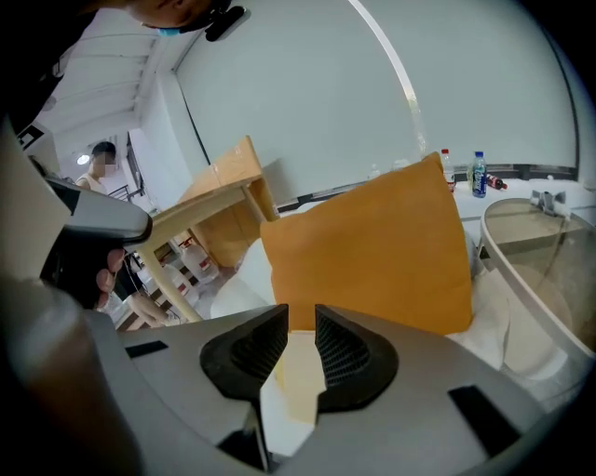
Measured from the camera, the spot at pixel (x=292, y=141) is 0.817 metres away.
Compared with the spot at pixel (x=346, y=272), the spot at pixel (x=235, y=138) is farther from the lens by 0.703 metres.
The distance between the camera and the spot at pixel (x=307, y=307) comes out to 0.306 metres.
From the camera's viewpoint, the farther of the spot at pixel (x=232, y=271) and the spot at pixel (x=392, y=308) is the spot at pixel (x=232, y=271).
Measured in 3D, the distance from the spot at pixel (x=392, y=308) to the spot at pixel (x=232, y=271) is 1.513 metres.
